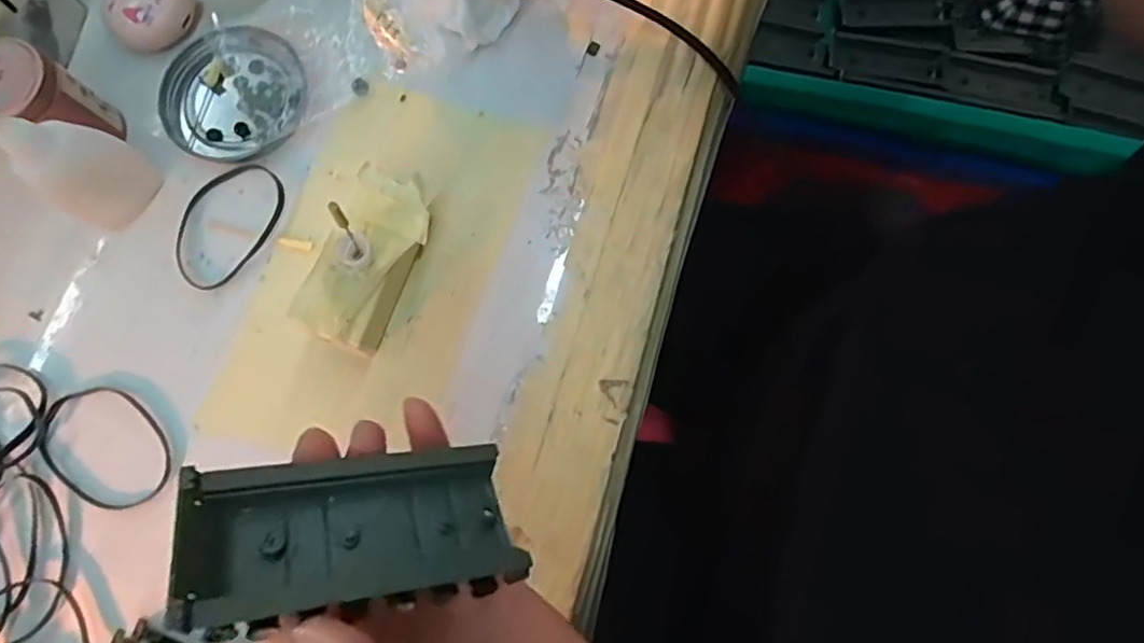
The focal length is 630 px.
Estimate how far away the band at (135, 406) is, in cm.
30.2
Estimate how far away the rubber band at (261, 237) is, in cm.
33.0
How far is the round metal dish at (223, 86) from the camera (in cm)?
34.9
